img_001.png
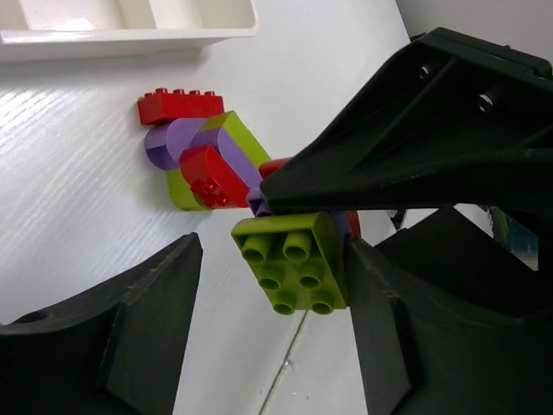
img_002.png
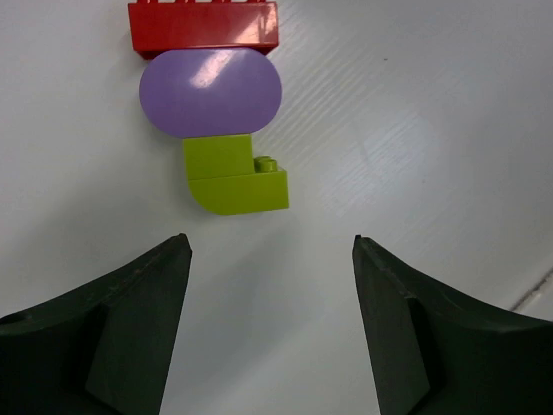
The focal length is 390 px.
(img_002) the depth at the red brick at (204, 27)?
~16.7 centimetres
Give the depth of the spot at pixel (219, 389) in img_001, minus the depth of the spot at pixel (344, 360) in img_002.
10.9 centimetres
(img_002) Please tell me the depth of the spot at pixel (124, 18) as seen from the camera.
~18.7 centimetres
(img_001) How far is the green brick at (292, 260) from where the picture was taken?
~13.5 centimetres
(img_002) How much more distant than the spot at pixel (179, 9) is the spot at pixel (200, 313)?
~6.3 centimetres
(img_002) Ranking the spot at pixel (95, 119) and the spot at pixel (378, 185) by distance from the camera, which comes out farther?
the spot at pixel (378, 185)
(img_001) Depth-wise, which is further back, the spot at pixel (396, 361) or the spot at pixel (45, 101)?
the spot at pixel (45, 101)
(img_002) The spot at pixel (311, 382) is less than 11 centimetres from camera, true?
no
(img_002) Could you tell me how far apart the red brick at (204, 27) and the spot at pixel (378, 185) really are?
~13.0 centimetres
